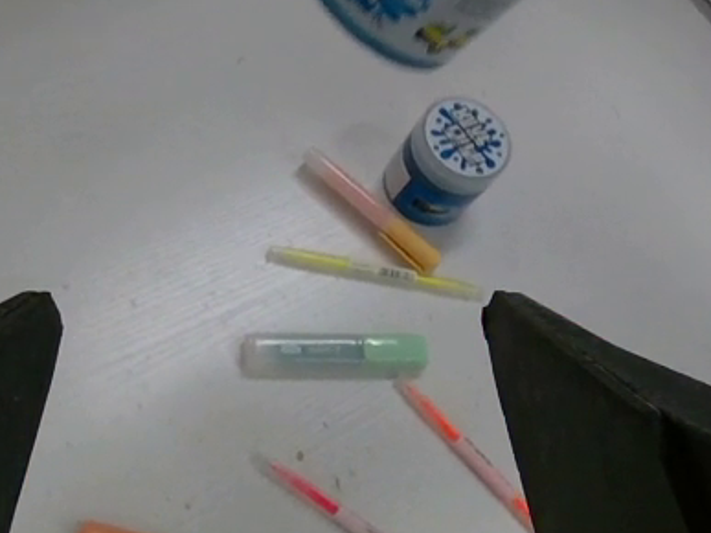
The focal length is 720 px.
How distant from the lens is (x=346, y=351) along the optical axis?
450 mm

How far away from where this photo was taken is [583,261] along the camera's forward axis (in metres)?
0.55

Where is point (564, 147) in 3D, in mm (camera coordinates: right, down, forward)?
(167, -95, 586)

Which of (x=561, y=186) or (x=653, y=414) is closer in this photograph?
(x=653, y=414)

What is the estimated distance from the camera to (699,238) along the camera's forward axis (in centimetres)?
59.3

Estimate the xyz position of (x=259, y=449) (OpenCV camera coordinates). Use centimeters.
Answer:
(-5.6, 10.6, 42.1)

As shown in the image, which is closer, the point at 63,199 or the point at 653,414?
the point at 653,414

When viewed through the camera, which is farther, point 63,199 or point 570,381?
point 63,199

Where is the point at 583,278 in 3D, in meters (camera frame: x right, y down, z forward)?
(0.166, 0.008, 0.541)

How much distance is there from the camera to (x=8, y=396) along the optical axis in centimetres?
12.3

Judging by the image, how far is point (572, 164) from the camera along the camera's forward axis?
58.1cm

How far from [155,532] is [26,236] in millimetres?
189

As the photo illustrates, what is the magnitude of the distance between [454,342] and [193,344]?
17.2cm

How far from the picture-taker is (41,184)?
0.44m

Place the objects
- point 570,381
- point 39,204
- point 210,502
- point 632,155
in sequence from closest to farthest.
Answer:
1. point 570,381
2. point 210,502
3. point 39,204
4. point 632,155

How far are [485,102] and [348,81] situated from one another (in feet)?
0.38

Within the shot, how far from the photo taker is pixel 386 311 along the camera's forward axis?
480mm

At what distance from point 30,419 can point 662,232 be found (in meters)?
0.55

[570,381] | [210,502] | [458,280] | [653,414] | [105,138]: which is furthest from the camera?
[458,280]

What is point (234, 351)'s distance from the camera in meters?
0.44

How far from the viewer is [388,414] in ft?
1.49

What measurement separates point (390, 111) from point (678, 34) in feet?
1.07

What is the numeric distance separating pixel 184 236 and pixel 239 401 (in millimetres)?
111
